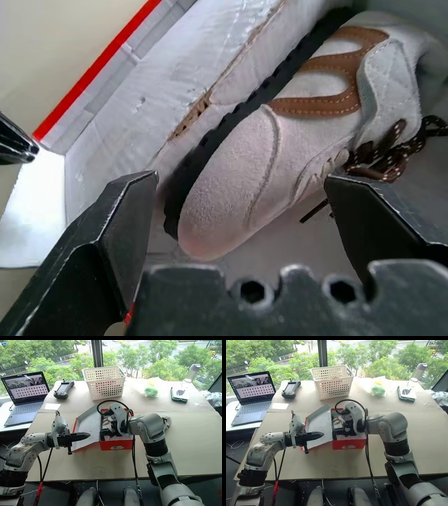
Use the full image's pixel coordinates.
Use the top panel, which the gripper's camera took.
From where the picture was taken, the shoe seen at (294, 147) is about 11 centimeters away.
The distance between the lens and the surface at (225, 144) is 12 centimeters.
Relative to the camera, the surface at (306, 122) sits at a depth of 12 centimeters.
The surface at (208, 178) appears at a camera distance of 11 centimeters.
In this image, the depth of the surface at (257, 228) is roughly 12 centimeters.
